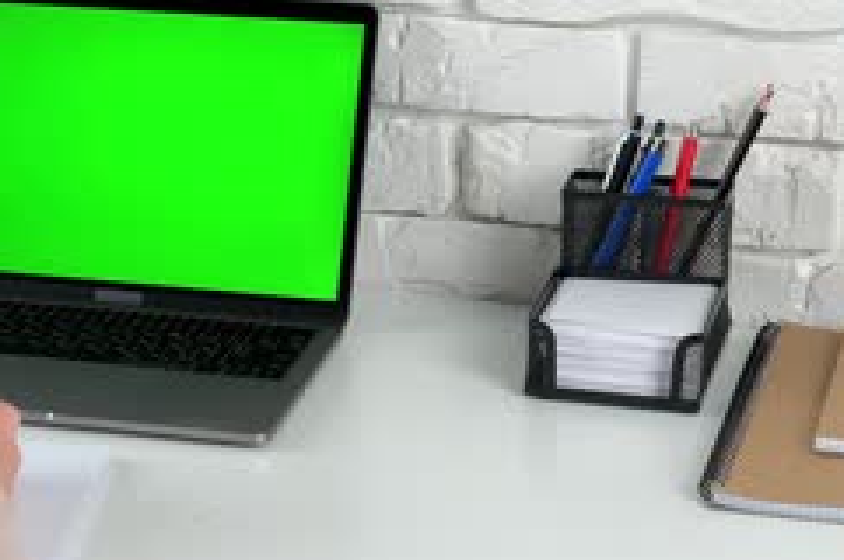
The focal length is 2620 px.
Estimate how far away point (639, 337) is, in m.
1.570
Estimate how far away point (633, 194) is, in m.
1.661
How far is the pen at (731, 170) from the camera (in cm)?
164.5
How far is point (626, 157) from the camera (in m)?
1.673
